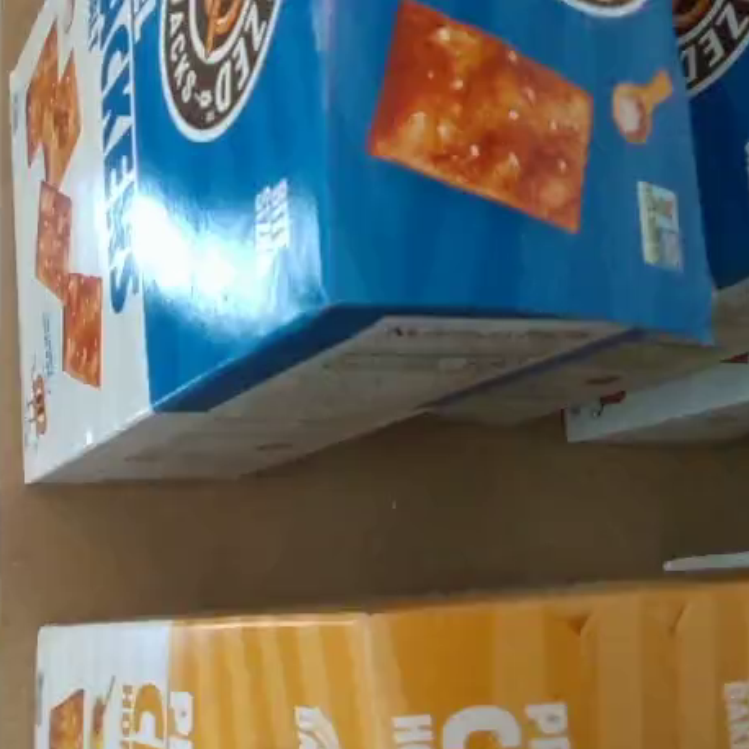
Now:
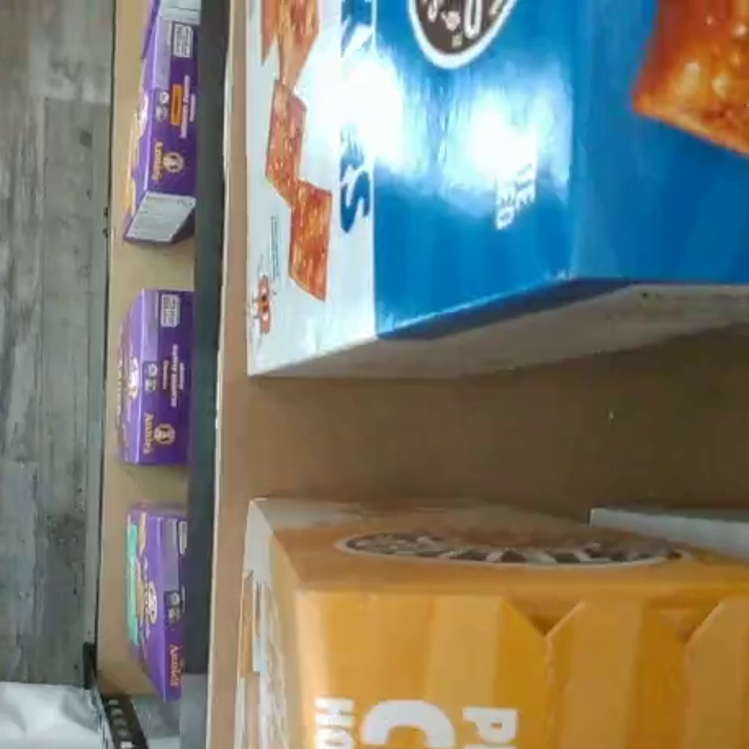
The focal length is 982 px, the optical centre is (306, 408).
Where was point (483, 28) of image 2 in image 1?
[232, 101]
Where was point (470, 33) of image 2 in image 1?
[221, 107]
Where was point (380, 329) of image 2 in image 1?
[155, 402]
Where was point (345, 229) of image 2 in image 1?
[117, 310]
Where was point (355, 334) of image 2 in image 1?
[132, 413]
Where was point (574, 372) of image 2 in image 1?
[356, 465]
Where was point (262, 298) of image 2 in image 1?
[37, 399]
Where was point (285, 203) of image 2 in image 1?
[56, 299]
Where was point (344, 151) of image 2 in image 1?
[111, 236]
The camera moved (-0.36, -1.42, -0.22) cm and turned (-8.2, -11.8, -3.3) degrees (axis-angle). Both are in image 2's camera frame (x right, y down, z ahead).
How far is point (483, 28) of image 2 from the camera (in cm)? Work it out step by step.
Same point in image 1: (232, 101)
Lens distortion: small
With the camera's turn undone = (232, 101) rotated by (8.2, 11.8, 3.3) degrees = (460, -63)
Shift in y = -63 − 28 = -91 px
Pixels from centre = -63 − 408 = -471 px
Depth = (focal length × move down − pixels from centre × move ahead) / shift = (982 × (-1.42) − (-471) × (-0.22)) / (-91) = (-1394.44 − 103.62) / (-91) = -1498.06 / (-91) = 16.5 cm
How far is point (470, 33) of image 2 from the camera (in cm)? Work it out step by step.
Same point in image 1: (221, 107)
Lens distortion: small
With the camera's turn undone = (221, 107) rotated by (8.2, 11.8, 3.3) degrees = (448, -56)
Shift in y = -56 − 33 = -89 px
Pixels from centre = -56 − 408 = -464 px
Depth = (focal length × move down − pixels from centre × move ahead) / shift = (982 × (-1.42) − (-464) × (-0.22)) / (-89) = (-1394.44 − 102.08) / (-89) = -1496.52 / (-89) = 16.8 cm
